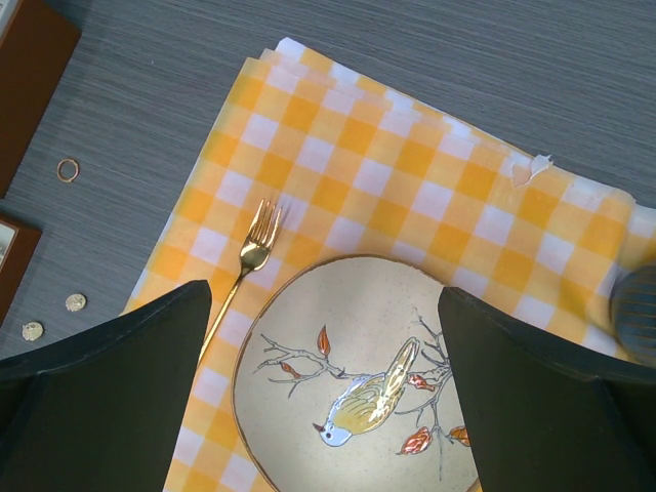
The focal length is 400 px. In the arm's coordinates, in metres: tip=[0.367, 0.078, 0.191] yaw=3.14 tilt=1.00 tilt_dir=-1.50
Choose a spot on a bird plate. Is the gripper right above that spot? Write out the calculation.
Bird plate: pixel (344, 397)
Going straight down, the gripper lands at: (350, 294)
Offset right in the image ≈ -0.005 m
Offset up in the image ≈ -0.077 m
Image right, in the arm's axes = (cos(yaw), sin(yaw)) = (cos(3.14), sin(3.14)) = (-1.000, 0.002)
Image up, in the arm's axes = (-sin(yaw), cos(yaw)) = (-0.002, -1.000)
Move = offset right × image right + offset up × image up = -0.005 × (-1.000, 0.002) + (-0.077) × (-0.002, -1.000) = (0.005, 0.077) m
Target = tip + move = (0.367, 0.078) + (0.005, 0.077) = (0.372, 0.155) m
Length of the move = √(0.005² + 0.077²) = 0.077 m
Lined up (within 0.02 m)? 0.077 ≥ 0.02, so no
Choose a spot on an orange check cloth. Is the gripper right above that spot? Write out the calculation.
Orange check cloth: pixel (372, 171)
Going straight down, the gripper lands at: (350, 294)
Offset right in the image ≈ 0.018 m
Offset up in the image ≈ 0.097 m
Image right, in the arm's axes = (cos(yaw), sin(yaw)) = (cos(3.14), sin(3.14)) = (-1.000, 0.002)
Image up, in the arm's axes = (-sin(yaw), cos(yaw)) = (-0.002, -1.000)
Move = offset right × image right + offset up × image up = 0.018 × (-1.000, 0.002) + 0.097 × (-0.002, -1.000) = (-0.018, -0.097) m
Target = tip + move = (0.367, 0.078) + (-0.018, -0.097) = (0.349, -0.019) m
Length of the move = √((-0.018)² + (-0.097)²) = 0.099 m
Lined up (within 0.02 m)? 0.099 ≥ 0.02, so no
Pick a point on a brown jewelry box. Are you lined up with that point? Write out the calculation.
Brown jewelry box: pixel (24, 236)
Going straight down, the gripper lands at: (350, 294)
Offset right in the image ≈ -0.282 m
Offset up in the image ≈ 0.049 m
Image right, in the arm's axes = (cos(yaw), sin(yaw)) = (cos(3.14), sin(3.14)) = (-1.000, 0.002)
Image up, in the arm's axes = (-sin(yaw), cos(yaw)) = (-0.002, -1.000)
Move = offset right × image right + offset up × image up = -0.282 × (-1.000, 0.002) + 0.049 × (-0.002, -1.000) = (0.282, -0.050) m
Target = tip + move = (0.367, 0.078) + (0.282, -0.050) = (0.649, 0.028) m
Length of the move = √(0.282² + (-0.050)²) = 0.286 m
Lined up (within 0.02 m)? 0.286 ≥ 0.02, so no
